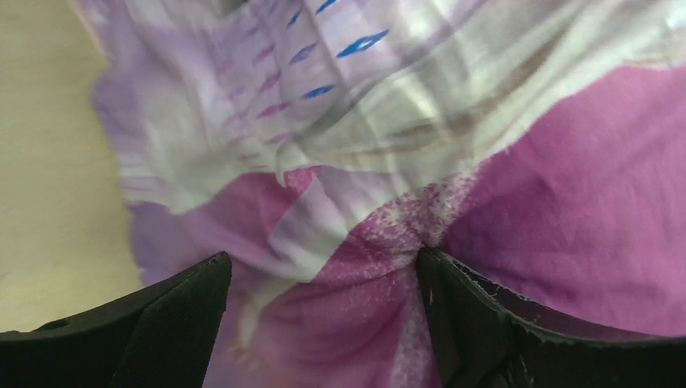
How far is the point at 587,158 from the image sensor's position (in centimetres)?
12.6

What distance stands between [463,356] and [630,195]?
91 millimetres

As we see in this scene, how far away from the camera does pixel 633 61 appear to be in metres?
0.125

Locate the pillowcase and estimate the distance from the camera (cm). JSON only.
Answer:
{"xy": [566, 202], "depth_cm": 12.7}

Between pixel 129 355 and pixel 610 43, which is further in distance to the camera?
pixel 610 43

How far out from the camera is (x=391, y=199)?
0.137 meters

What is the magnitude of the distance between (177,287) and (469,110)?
4.40 inches

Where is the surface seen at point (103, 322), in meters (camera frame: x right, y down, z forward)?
(-0.052, 0.027, 0.073)

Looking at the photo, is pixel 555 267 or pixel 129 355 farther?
pixel 555 267

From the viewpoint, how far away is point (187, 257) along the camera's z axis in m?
0.158

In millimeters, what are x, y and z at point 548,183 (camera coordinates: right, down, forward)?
(73, -5, 126)

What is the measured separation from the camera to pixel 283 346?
15.1 centimetres

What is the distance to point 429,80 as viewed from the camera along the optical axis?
0.124 m

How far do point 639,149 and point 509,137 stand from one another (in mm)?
49

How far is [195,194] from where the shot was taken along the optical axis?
0.155 metres

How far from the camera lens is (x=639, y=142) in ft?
0.417

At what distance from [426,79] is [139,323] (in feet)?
0.372
